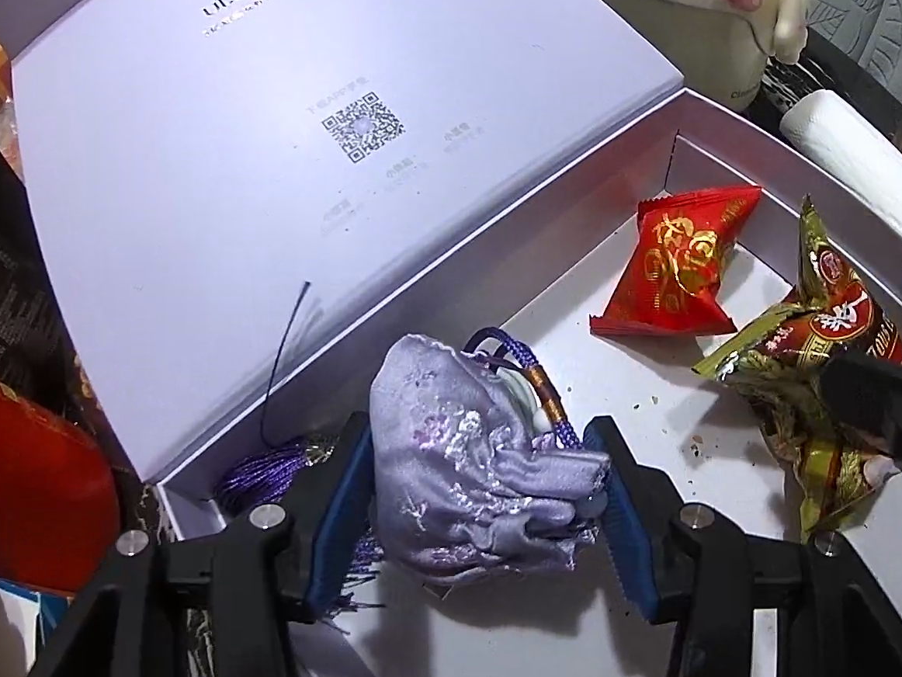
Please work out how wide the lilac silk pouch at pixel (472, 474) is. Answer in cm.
The span of the lilac silk pouch at pixel (472, 474) from edge to edge is 4.4 cm.

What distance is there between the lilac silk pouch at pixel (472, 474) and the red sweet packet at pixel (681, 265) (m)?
Going straight from the lilac silk pouch at pixel (472, 474) to the red sweet packet at pixel (681, 265) covers 0.097 m.

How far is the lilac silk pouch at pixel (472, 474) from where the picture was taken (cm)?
Measured from the camera, the lilac silk pouch at pixel (472, 474) is 8.3 cm away.

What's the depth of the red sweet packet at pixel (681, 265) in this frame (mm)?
The red sweet packet at pixel (681, 265) is at a depth of 140 mm.

